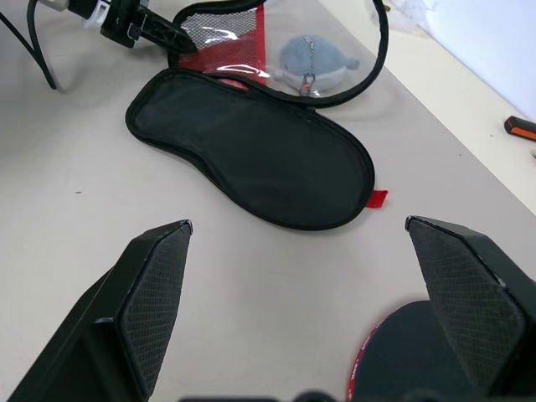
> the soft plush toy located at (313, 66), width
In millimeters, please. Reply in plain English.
Around 83 mm, I'd say.
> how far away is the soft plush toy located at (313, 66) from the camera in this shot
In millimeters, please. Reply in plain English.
It's roughly 395 mm from the lens.
